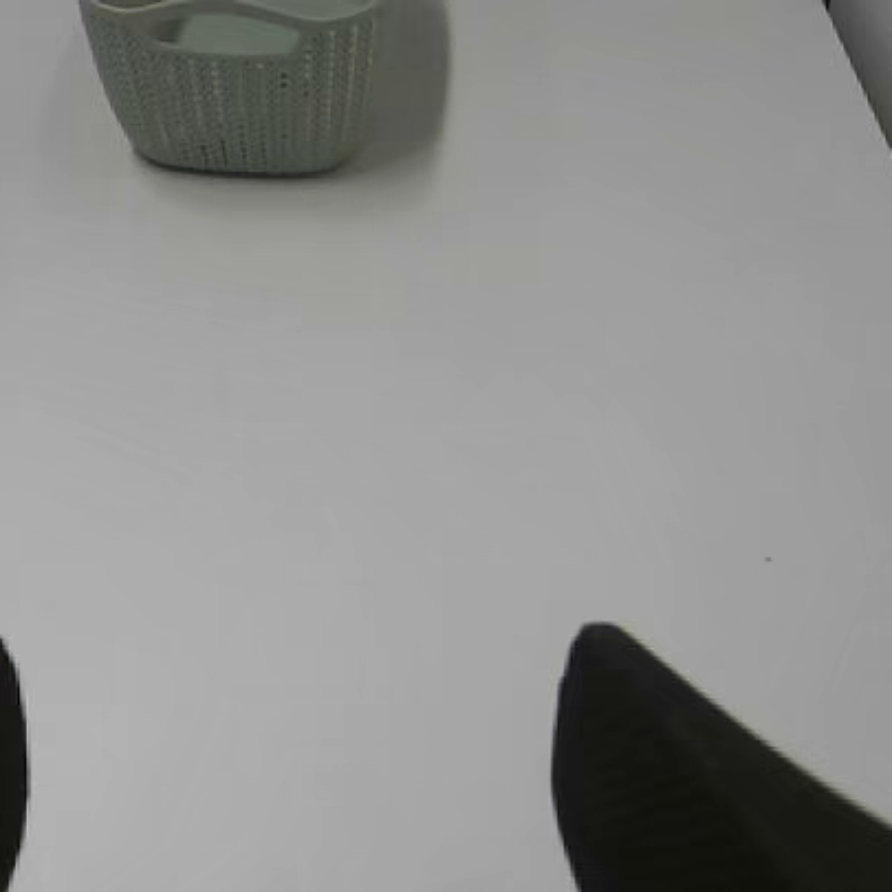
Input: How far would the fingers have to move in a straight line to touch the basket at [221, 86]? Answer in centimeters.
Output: About 42.7 cm straight-line.
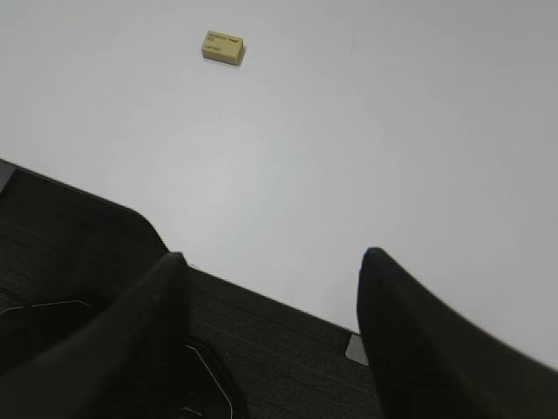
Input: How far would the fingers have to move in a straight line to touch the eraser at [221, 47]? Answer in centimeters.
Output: About 28.7 cm straight-line.
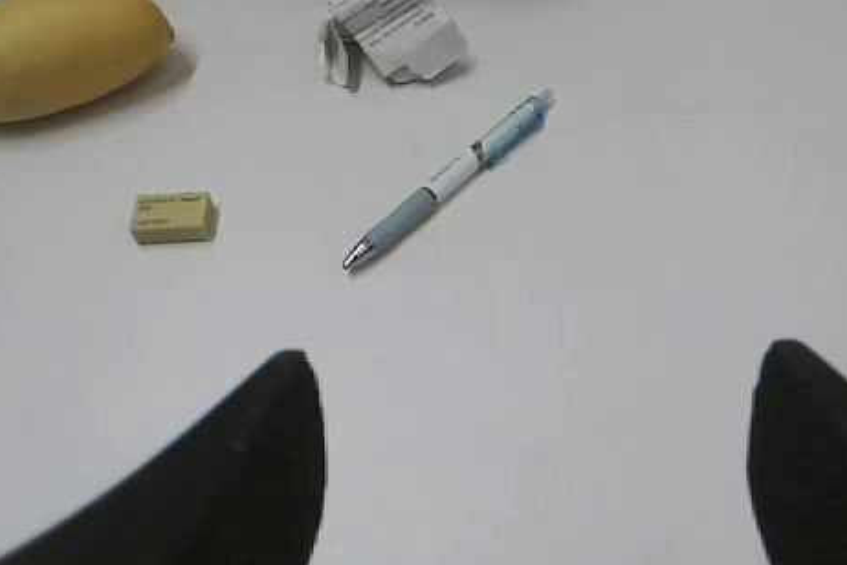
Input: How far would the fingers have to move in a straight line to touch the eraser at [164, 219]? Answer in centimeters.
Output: About 33.2 cm straight-line.
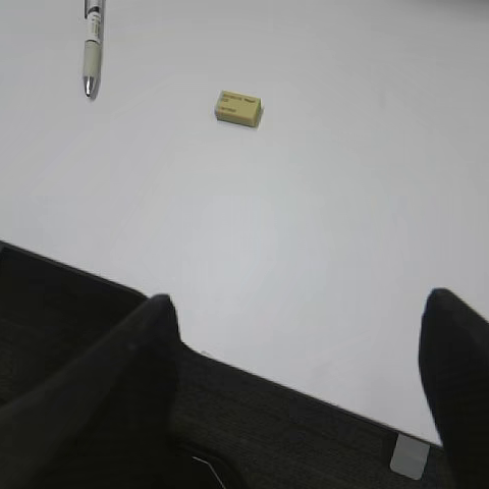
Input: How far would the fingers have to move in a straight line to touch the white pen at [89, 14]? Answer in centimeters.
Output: About 41.3 cm straight-line.
